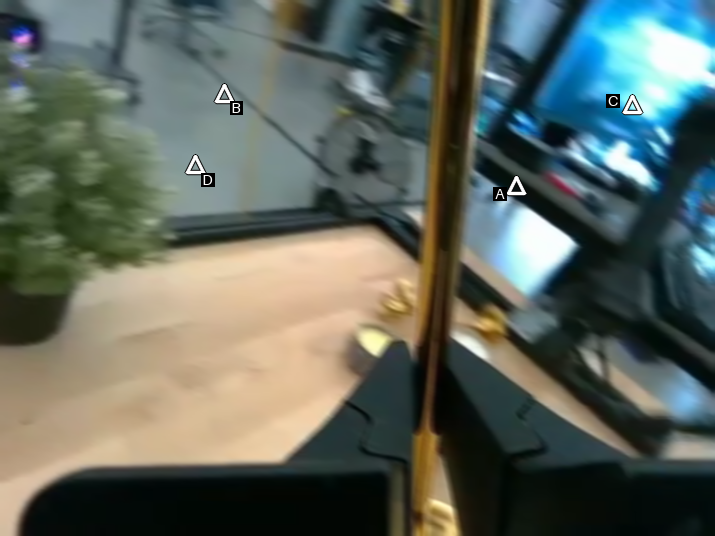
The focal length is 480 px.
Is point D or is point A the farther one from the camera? point D
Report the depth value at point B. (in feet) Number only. 12
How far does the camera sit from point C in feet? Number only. 3
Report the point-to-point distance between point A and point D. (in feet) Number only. 6
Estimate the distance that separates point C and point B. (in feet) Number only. 11
